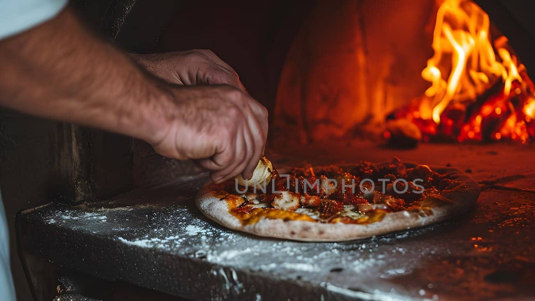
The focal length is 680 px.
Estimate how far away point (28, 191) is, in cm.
79.5
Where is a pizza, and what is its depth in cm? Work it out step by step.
Pixel: (338, 199)
Opposite edges: (196, 205), (478, 193)
Size in pixels = sqrt((478 - 196)^2 + (205 - 193)^2) = 282 px
Actual size ≈ 29.5 cm
Distance = focal length * actual size / size in pixels = 680 * 29.5 / 282 = 71.1 cm
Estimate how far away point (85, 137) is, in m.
0.793
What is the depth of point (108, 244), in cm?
65.6
